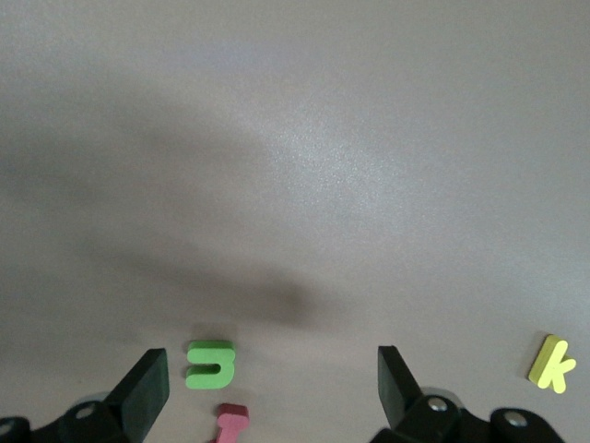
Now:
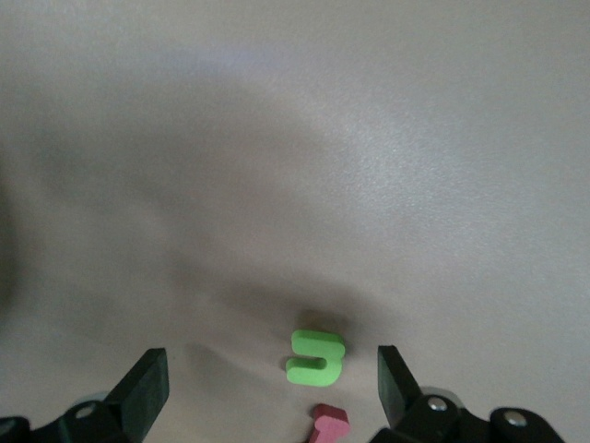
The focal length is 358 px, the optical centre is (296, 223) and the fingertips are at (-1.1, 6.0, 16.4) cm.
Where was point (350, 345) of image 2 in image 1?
[246, 347]
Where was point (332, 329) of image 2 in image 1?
[225, 336]
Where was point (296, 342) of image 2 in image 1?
[191, 353]
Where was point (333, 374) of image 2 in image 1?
[227, 376]
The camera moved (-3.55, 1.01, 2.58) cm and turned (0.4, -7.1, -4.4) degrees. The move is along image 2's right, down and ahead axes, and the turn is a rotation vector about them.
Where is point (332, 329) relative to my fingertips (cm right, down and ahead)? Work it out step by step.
In image 1: (225, 336)
Lens distortion: small
Corrected for the turn = (225, 336) rotated by (-0.4, 7.1, 4.4) degrees = (262, 333)
Shift in x = 262 - 332 = -70 px
Pixels from centre = 262 - 296 = -34 px
Depth = (focal length * move right - pixels from centre * move ahead) / shift = (358 * (-3.55) - (-34) * 2.58) / (-70) = (-1270.9 - (-87.72)) / (-70) = -1183.18 / (-70) = 16.9 cm
Right of the camera = (x - centre x) * depth / focal length = (332 - 296) * 16.9 / 358 = 1.7 cm
Down from the camera = (y - centre y) * depth / focal length = (329 - 223) * 16.9 / 358 = 5.0 cm
From the fingertips = (right, down, depth) - fingertips = (1.7, 5.0, 16.9) - (-1.1, 6.0, 16.4) = (2.8, -1.0, 0.5) cm
Between the fingers? maybe
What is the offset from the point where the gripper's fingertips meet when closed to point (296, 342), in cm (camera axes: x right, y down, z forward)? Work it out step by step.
In image 1: (191, 353)
Lens distortion: small
Corrected for the turn = (191, 353) rotated by (-0.4, 7.1, 4.4) degrees = (228, 345)
Shift in x = 228 - 296 = -68 px
Pixels from centre = 228 - 296 = -68 px
Depth = (focal length * move right - pixels from centre * move ahead) / shift = (358 * (-3.55) - (-68) * 2.58) / (-68) = (-1270.9 - (-175.44)) / (-68) = -1095.46 / (-68) = 16.1 cm
Right of the camera = (x - centre x) * depth / focal length = (296 - 296) * 16.1 / 358 = 0.0 cm
Down from the camera = (y - centre y) * depth / focal length = (342 - 223) * 16.1 / 358 = 5.4 cm
From the fingertips = (right, down, depth) - fingertips = (0.0, 5.4, 16.1) - (-1.1, 6.0, 16.4) = (1.1, -0.6, -0.3) cm
Between the fingers? yes
